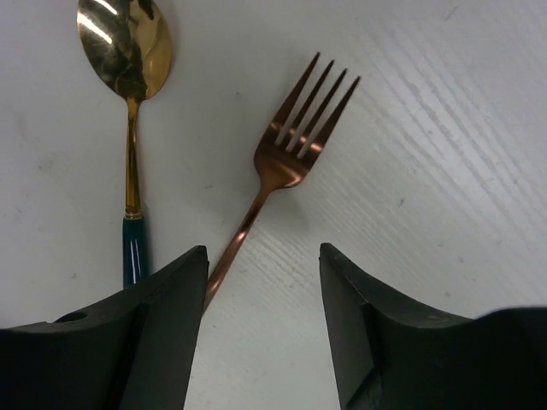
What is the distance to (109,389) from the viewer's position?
0.064 metres

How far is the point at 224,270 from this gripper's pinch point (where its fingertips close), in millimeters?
41

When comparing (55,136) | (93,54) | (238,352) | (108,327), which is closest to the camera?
(108,327)

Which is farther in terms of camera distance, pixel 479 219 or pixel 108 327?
pixel 479 219

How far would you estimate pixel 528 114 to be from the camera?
0.140 m

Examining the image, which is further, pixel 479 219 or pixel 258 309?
pixel 258 309

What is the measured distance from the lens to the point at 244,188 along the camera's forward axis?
0.540ft

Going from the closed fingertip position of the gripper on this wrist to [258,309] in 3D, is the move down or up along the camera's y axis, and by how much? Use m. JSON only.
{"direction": "down", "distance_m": 0.038}

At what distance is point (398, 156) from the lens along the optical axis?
5.98 inches

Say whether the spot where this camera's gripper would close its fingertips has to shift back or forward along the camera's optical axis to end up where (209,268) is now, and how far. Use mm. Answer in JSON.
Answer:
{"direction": "forward", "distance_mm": 33}

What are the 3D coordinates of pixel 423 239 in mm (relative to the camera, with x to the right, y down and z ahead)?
(72, 16, 164)

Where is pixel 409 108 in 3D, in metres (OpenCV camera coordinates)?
(0.058, -0.043, 0.144)

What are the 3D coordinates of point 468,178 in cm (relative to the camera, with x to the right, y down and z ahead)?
(8.8, -1.3, 15.2)

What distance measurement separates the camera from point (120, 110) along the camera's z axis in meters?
0.158

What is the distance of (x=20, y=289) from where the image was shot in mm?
202

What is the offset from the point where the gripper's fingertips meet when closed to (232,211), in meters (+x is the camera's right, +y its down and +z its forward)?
(-0.016, -0.017, 0.020)

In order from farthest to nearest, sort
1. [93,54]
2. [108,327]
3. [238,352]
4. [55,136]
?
1. [238,352]
2. [55,136]
3. [93,54]
4. [108,327]

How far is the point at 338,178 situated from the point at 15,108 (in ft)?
0.526

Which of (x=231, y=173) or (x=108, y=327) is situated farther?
(x=231, y=173)

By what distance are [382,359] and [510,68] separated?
135 mm

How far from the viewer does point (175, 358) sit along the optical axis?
98mm

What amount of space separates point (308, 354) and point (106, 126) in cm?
16.4

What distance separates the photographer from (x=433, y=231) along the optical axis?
0.162m

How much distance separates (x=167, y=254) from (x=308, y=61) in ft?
0.393

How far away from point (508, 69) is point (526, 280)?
10.1 centimetres

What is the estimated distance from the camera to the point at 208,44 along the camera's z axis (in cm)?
14.4

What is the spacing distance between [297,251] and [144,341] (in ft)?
0.348
